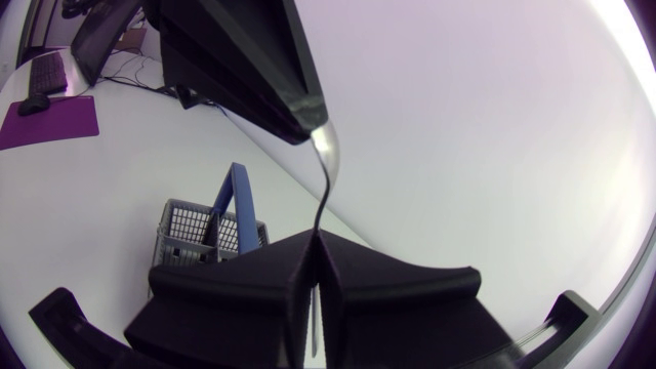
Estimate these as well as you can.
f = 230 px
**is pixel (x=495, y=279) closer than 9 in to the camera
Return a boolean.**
false

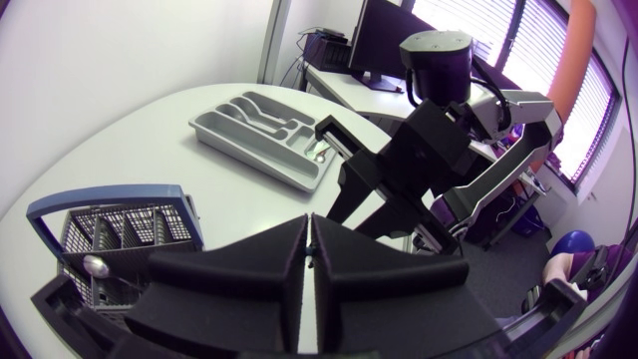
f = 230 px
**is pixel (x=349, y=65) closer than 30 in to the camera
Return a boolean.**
false

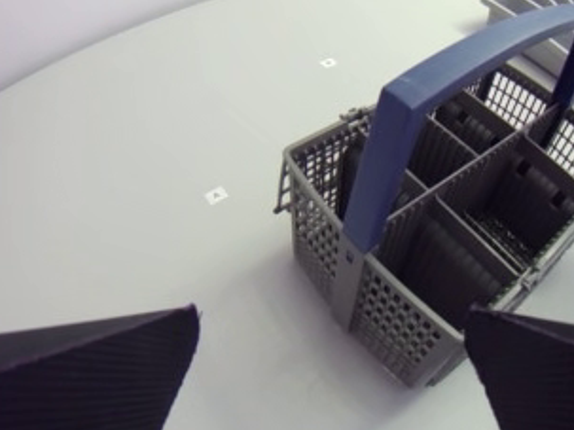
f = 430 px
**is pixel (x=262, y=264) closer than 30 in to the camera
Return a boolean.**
true

